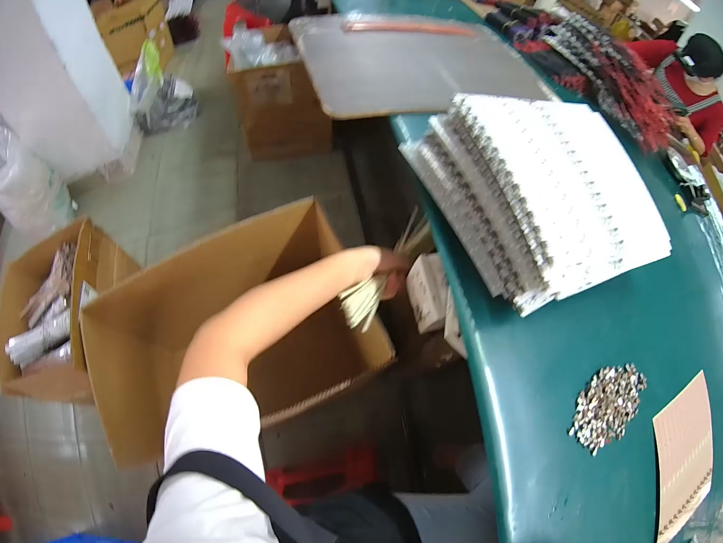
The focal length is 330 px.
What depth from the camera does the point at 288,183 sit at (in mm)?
1299

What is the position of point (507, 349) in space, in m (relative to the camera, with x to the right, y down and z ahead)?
(0.165, 0.084, 0.338)

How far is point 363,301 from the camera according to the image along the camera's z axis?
0.452m

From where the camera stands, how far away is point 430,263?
1.374 ft

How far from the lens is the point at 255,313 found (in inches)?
13.19

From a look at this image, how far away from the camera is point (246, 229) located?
62.8 centimetres

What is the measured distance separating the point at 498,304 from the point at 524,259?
0.244ft

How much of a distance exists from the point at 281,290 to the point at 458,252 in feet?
0.705

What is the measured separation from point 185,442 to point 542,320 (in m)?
0.391

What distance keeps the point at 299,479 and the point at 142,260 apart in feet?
3.283

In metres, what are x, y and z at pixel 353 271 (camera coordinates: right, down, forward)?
(-0.011, 0.000, 0.448)

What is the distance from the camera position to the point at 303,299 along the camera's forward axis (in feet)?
1.263

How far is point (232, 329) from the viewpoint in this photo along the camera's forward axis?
1.026 ft

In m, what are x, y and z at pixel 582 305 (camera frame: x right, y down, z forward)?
(0.293, 0.036, 0.364)

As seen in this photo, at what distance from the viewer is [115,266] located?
0.755 meters

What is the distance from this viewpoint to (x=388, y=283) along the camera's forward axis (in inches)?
19.39

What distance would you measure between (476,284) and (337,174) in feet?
3.450
